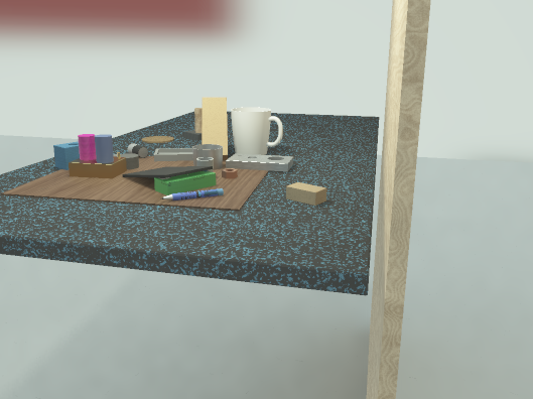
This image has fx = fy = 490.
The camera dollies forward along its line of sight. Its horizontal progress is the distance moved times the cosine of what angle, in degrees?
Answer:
17 deg.
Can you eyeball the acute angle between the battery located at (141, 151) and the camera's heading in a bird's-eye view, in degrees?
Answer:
42 deg.
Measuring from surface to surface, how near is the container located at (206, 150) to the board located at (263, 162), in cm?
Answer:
0.8 cm.
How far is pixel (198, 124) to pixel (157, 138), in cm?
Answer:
11.7 cm.
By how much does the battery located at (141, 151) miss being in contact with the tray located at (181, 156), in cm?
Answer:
1.4 cm.
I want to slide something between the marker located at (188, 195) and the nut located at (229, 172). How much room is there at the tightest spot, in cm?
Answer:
10.0 cm.
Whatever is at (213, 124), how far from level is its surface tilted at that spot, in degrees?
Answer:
46 deg.
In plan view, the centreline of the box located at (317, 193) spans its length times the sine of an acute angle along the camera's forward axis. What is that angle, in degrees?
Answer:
38 deg.
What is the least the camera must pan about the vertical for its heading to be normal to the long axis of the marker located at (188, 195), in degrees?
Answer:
23 deg.
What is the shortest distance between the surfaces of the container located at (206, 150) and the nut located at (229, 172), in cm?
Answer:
5.0 cm.
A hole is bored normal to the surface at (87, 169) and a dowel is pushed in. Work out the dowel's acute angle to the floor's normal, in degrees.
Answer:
90 deg.
